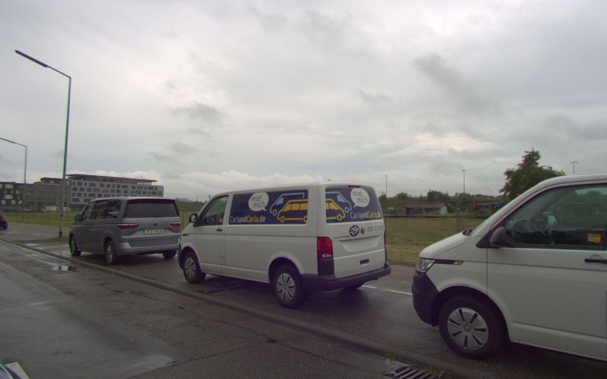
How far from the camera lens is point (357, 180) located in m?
6.27

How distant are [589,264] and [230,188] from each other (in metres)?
5.93

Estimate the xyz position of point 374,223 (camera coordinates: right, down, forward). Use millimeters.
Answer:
(1203, 560, 6358)

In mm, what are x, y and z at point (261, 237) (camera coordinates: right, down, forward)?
(-692, 777, 6391)

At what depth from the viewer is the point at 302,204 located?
5872 mm

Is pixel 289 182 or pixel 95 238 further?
pixel 95 238

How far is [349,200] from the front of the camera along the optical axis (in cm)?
597

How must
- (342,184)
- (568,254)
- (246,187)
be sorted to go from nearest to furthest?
(568,254) < (342,184) < (246,187)

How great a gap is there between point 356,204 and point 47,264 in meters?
9.67

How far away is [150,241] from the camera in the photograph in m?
10.9

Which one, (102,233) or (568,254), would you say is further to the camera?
(102,233)

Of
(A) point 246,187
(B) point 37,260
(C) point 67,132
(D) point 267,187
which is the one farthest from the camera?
(C) point 67,132

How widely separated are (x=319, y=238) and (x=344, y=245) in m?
0.44

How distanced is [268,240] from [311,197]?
3.65 feet

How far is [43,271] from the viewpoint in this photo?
952 centimetres

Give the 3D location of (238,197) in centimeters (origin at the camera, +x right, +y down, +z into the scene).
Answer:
(-120, 14, 709)

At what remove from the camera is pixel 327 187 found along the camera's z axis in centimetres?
583

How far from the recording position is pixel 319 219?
5607 mm

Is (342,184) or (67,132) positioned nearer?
(342,184)

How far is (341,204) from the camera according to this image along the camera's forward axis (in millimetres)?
5810

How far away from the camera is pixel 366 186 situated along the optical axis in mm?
6536

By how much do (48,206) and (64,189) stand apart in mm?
36667

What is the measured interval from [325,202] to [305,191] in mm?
419
